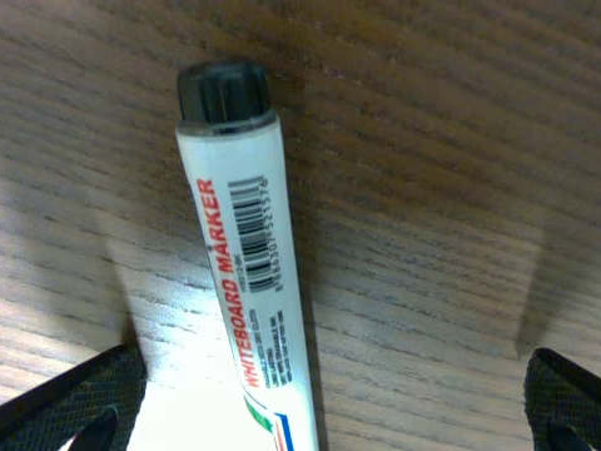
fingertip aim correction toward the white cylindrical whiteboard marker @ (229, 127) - left 0.013 metres; up 0.059 metres
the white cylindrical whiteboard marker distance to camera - 0.059 metres
